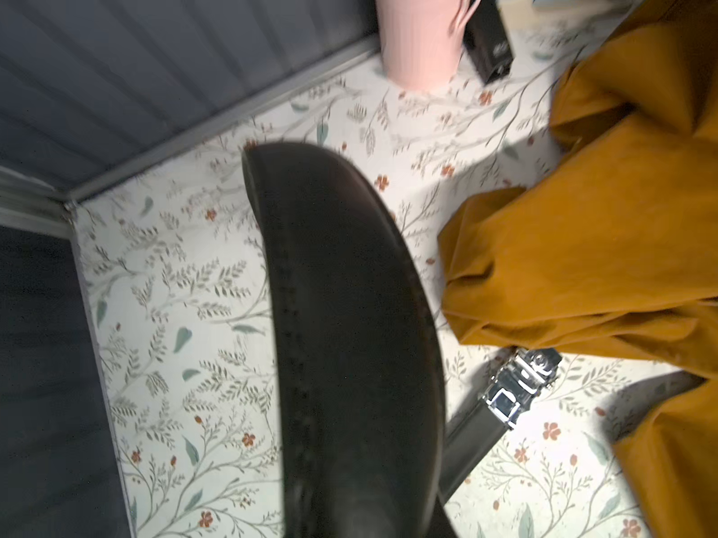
The point at (523, 284) nearer to the lens than the point at (306, 106)? True or false?
Answer: true
Estimate the distance between the camera and the point at (560, 217). Answer in centimetres.
Answer: Seen from the camera, the point at (560, 217) lies at a depth of 24.5 cm.
Where along the depth axis is the point at (156, 511), counting from the camera in centimetres?
Answer: The image puts the point at (156, 511) at a depth of 34.0 cm.
What's the distance to the point at (253, 233) from the camera position in centimetres?
Answer: The point at (253, 233) appears at a camera distance of 36.4 cm.
What's the distance to the point at (188, 233) from the camera position in centimetres?
Answer: The estimated depth of the point at (188, 233) from the camera is 38.0 cm.
What's the depth to the point at (591, 425) in centimetres?
Answer: The estimated depth of the point at (591, 425) from the camera is 27.8 cm.
